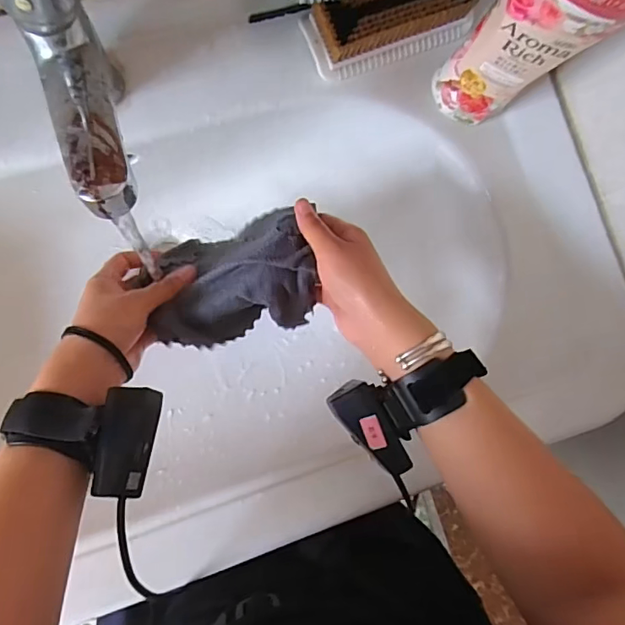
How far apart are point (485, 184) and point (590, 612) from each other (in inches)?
13.74

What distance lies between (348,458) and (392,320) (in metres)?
0.133

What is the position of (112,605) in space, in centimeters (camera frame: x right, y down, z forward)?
(-15.3, 22.4, 39.1)

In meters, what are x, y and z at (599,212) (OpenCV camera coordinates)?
(0.260, -0.091, 0.465)

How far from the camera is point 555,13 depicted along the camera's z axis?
31.5 centimetres

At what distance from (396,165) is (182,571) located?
1.346 feet

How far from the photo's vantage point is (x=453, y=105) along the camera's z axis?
17.81 inches

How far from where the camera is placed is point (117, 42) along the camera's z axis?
0.430 meters

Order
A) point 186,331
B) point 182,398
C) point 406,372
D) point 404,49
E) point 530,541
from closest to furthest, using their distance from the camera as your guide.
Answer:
point 530,541
point 406,372
point 186,331
point 404,49
point 182,398

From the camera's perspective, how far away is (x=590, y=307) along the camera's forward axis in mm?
472

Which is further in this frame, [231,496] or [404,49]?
[404,49]

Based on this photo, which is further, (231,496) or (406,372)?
(231,496)

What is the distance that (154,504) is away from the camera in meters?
0.419

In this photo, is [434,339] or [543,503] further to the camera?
[434,339]

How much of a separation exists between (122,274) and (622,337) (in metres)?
0.448

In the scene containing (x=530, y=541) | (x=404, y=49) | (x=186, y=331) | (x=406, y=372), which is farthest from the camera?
(x=404, y=49)

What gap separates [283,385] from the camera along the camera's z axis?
520 millimetres

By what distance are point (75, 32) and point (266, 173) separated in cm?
24.6

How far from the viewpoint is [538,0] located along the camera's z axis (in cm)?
31.2

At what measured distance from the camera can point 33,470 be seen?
308 millimetres

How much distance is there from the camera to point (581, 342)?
1.553ft

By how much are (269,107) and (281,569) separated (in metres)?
0.388

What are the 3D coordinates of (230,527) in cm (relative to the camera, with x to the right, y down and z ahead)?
(-6.5, 17.1, 40.8)
